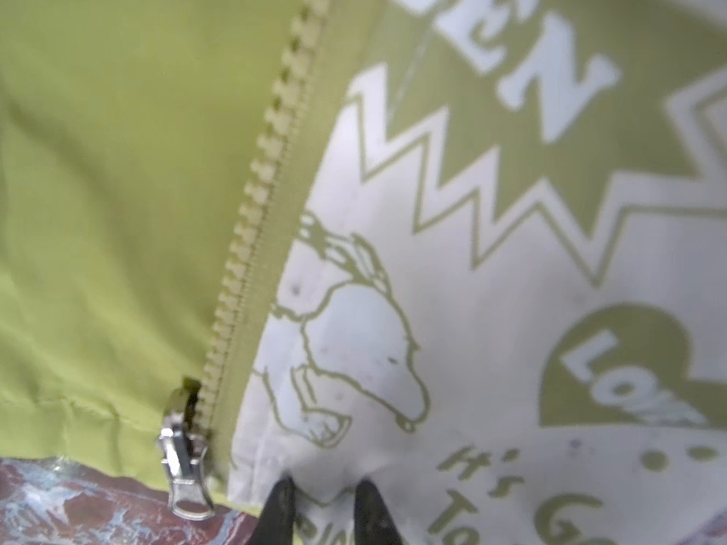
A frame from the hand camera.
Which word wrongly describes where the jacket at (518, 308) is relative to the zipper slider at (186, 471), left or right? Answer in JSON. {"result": "left"}
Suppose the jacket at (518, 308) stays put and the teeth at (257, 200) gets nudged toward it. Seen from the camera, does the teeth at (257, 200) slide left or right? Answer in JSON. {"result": "right"}
